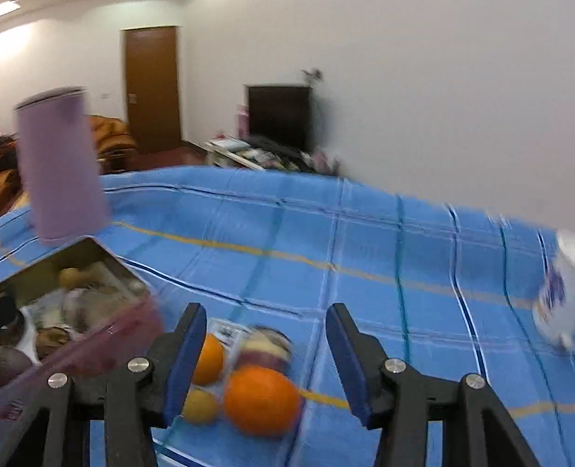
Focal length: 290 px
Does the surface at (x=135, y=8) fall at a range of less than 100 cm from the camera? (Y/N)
N.
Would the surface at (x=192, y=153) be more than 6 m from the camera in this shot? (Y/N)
N.
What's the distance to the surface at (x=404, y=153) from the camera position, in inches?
52.4
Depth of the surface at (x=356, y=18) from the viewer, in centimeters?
123.9
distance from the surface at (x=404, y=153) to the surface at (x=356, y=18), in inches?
32.6
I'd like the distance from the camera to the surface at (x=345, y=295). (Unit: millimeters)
272
